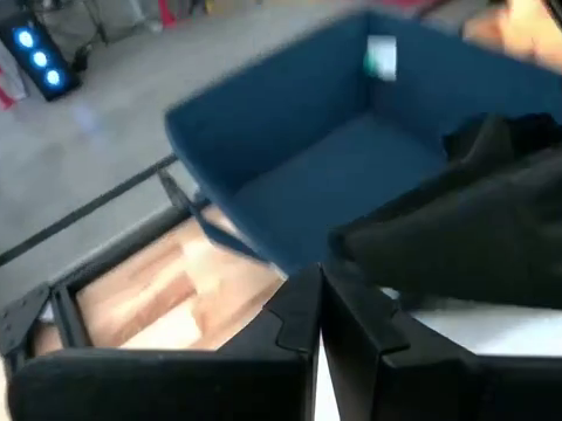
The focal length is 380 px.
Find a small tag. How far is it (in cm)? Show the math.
Position in the image: (381, 59)
Endpoints: (380, 35), (380, 78)
Apparent size = 78 - 35 = 43 px
Physical size ~ 4.9 cm
Depth = focal length * physical size / apparent size = 380 * 4.9 / 43 = 43.3 cm
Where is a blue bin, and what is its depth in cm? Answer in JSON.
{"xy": [308, 138], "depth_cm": 48.3}
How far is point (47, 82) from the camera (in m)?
2.645
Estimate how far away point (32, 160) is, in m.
2.191
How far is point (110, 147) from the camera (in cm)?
210.4
